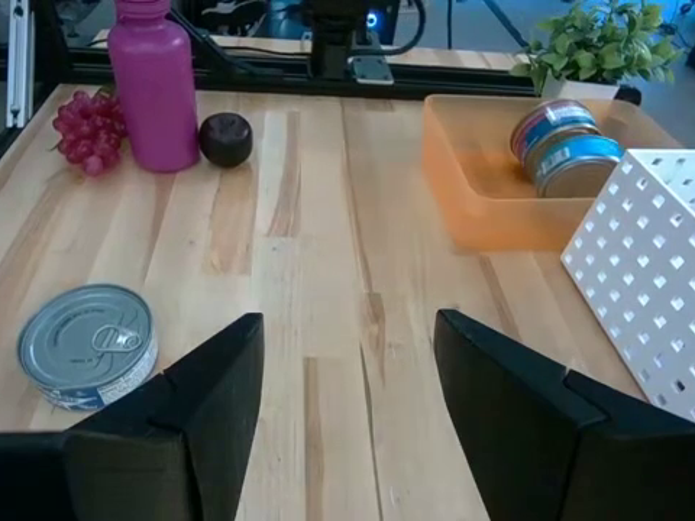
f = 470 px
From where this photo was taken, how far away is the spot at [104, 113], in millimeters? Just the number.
473
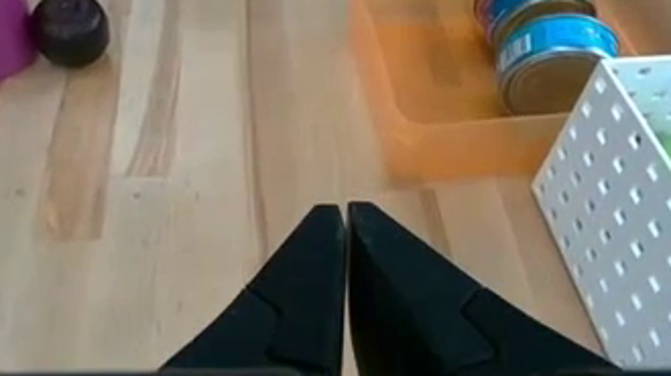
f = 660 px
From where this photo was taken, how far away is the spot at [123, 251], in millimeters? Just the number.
405
